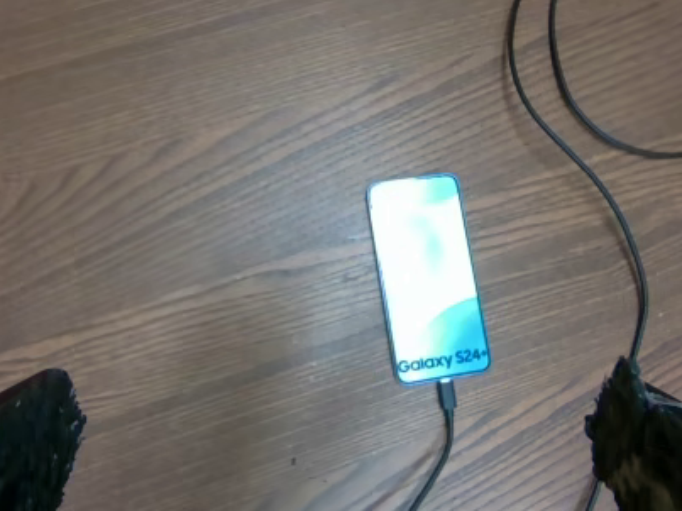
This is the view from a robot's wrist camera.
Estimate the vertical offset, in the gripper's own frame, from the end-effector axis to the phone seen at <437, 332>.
Down: 0.203 m.
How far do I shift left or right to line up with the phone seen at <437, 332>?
Right: 0.071 m.
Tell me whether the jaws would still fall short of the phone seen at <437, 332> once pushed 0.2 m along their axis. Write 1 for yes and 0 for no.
1
